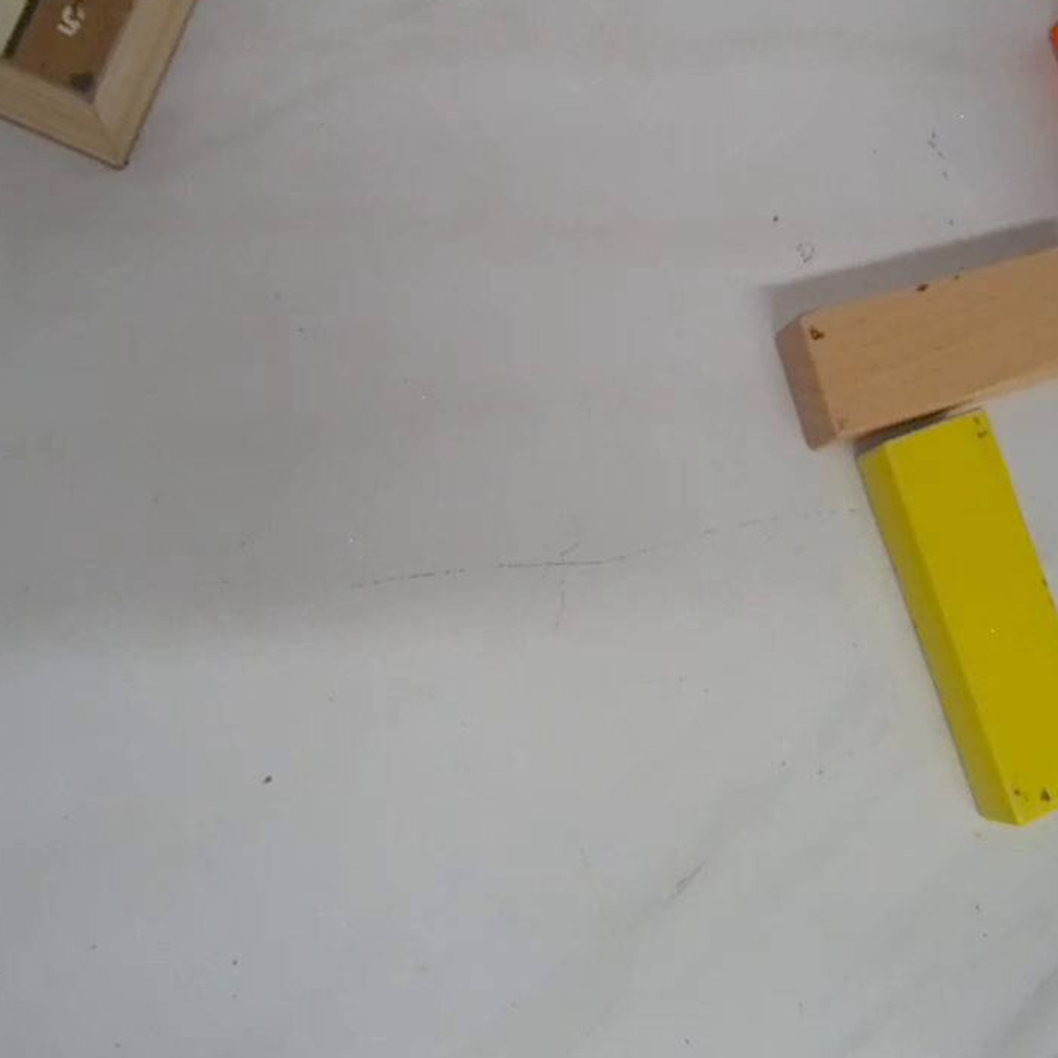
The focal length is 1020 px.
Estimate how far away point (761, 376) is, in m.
0.248
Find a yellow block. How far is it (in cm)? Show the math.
Pixel: (944, 501)
Opposite edges: (923, 643), (1051, 598)
Size in the image = sqrt((1051 - 923)**2 + (643 - 598)**2) = 136 px
Actual size ~ 3.2 cm
Depth = focal length * actual size / size in the image = 1020 * 3.2 / 136 = 24.0 cm
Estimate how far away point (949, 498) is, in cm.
23.9
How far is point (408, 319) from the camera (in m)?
0.232
